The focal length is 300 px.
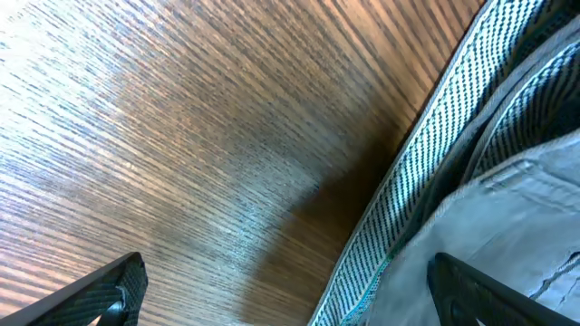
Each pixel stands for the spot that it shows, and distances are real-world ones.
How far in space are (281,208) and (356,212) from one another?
0.099 ft

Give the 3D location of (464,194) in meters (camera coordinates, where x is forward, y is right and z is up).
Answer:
(0.098, 0.058, -0.010)

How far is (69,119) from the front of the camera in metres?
0.075

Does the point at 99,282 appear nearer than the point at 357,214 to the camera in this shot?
Yes

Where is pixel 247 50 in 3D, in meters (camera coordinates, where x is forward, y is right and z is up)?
(0.076, -0.011, 0.029)

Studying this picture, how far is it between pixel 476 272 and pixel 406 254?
0.025 meters

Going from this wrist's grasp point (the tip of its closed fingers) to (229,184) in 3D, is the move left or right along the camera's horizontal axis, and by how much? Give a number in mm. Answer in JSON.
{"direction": "left", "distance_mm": 19}

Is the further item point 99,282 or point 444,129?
point 444,129

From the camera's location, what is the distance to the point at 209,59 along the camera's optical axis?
0.075 m

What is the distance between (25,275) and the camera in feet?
0.321

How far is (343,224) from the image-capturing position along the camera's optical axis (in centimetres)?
11.6

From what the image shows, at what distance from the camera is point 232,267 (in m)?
0.116

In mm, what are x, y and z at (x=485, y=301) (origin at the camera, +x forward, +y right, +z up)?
(69, 46, -33)

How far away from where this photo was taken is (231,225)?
105 mm

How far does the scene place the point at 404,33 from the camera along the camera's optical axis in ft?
0.269

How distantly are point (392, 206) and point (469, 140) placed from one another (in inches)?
1.38

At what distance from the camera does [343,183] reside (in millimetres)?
105

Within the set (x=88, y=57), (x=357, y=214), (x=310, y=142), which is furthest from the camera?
(x=357, y=214)

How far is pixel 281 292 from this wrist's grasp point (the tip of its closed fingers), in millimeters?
42

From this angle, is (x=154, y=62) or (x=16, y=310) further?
(x=16, y=310)

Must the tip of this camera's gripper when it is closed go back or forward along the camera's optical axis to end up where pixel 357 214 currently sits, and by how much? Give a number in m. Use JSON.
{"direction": "forward", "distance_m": 0.019}

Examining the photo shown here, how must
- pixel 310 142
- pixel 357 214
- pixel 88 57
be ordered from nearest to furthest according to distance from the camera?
pixel 88 57 < pixel 310 142 < pixel 357 214

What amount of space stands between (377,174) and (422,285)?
43 millimetres

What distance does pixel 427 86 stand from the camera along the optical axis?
9.2cm

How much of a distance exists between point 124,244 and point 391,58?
10.5 cm

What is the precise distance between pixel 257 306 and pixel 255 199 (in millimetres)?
61

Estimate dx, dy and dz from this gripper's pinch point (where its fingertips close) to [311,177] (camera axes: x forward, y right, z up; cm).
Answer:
(0.6, 0.8, 2.9)
